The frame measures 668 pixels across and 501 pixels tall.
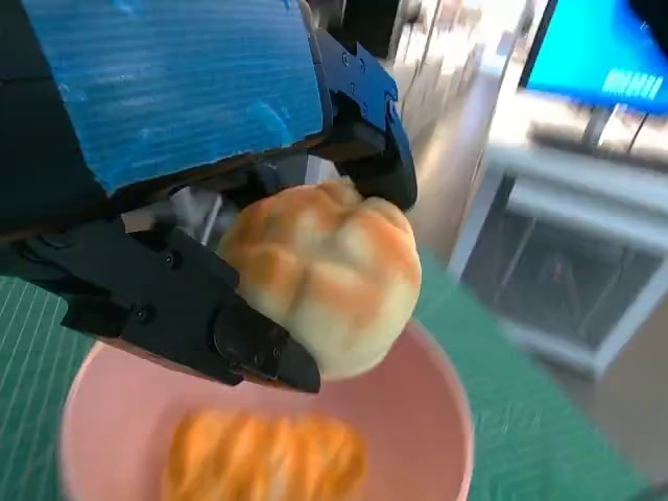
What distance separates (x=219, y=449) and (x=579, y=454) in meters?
0.28

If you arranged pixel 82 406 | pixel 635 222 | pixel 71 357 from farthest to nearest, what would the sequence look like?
pixel 635 222 → pixel 71 357 → pixel 82 406

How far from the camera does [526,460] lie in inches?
12.14

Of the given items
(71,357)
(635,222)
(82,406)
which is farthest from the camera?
(635,222)

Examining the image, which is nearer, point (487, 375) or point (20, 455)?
point (20, 455)

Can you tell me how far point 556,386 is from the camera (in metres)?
0.38

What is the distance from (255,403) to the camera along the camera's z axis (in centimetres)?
27.6

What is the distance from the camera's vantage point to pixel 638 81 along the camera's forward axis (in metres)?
0.96

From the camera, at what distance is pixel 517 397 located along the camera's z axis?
14.27 inches

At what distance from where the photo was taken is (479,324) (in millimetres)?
441

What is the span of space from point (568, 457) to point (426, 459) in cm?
17.7

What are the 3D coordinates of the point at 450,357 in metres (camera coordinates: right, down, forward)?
(0.112, 0.099, 0.389)

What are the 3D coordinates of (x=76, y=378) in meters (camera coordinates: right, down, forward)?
(-0.115, 0.056, 0.182)

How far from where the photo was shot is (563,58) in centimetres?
97.1

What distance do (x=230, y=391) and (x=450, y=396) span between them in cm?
14.2

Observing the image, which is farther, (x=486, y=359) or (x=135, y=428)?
(x=486, y=359)

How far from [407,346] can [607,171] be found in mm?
913

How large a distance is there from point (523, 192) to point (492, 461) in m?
0.85

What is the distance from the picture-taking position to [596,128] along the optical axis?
1132mm

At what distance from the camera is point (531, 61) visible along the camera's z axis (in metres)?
0.99

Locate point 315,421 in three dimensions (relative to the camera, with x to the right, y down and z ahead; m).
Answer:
(-0.010, 0.096, 0.233)

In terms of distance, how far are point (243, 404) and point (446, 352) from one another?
0.682 feet

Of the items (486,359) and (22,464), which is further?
(486,359)
